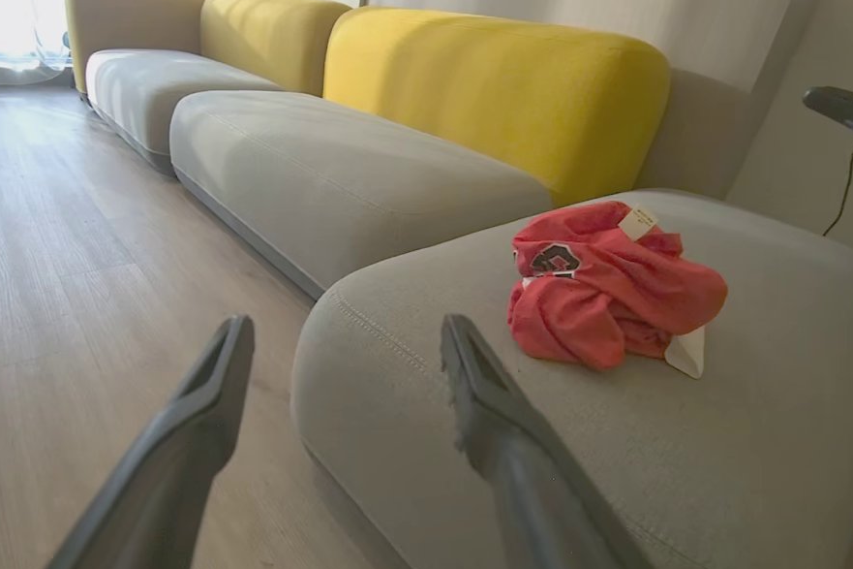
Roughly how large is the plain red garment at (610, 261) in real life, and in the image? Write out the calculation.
Physical span ≈ 15.4 cm
Opposite edges: (601, 202), (625, 352)
Span in pixels = √((625 − 601)² + (352 − 202)²) = 152 px
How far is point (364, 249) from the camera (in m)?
0.905
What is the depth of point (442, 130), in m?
1.401
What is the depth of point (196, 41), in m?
2.657
